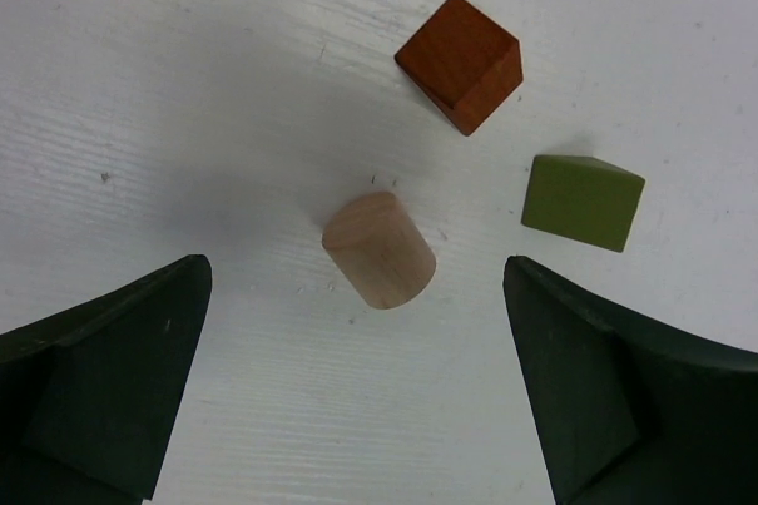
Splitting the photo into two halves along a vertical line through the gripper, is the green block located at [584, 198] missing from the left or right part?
left
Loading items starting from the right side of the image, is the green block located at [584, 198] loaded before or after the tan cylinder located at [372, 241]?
before
